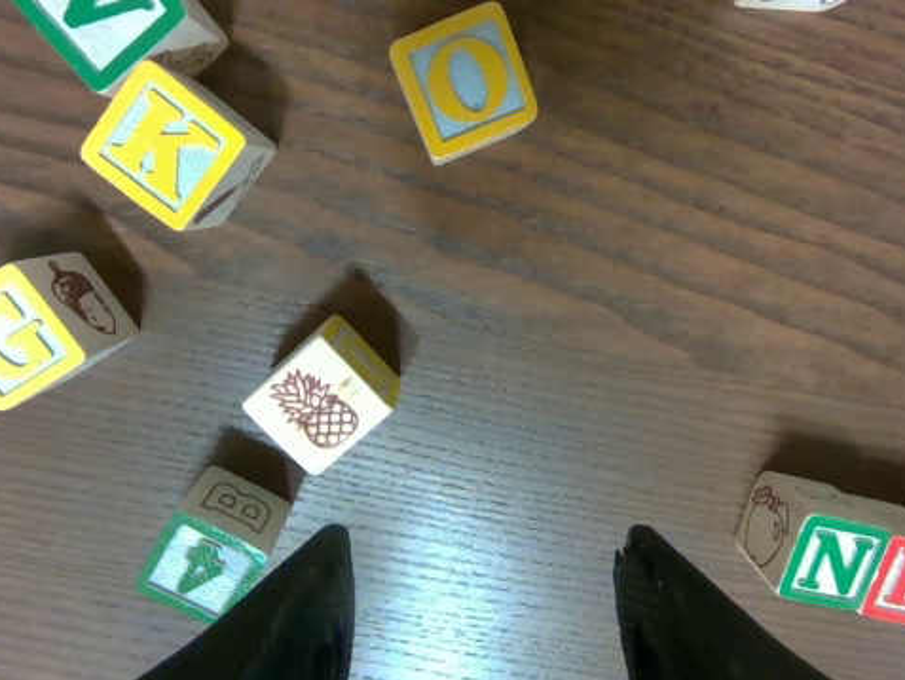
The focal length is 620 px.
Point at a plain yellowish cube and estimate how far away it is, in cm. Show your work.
Pixel: (175, 149)
Edges: (136, 203), (215, 98)
Apparent size = √((215 − 136)² + (203 − 98)²) = 131 px
Actual size ≈ 3.2 cm
Distance = focal length × actual size ÷ apparent size = 620 × 3.2 ÷ 131 = 15.1 cm
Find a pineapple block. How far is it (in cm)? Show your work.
Pixel: (327, 397)
Edges: (279, 444), (373, 350)
Apparent size = √((373 − 279)² + (444 − 350)²) = 133 px
Actual size ≈ 3.8 cm
Distance = focal length × actual size ÷ apparent size = 620 × 3.8 ÷ 133 = 17.7 cm
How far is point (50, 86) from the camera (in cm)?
17.2
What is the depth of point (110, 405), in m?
0.194
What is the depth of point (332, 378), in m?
0.165
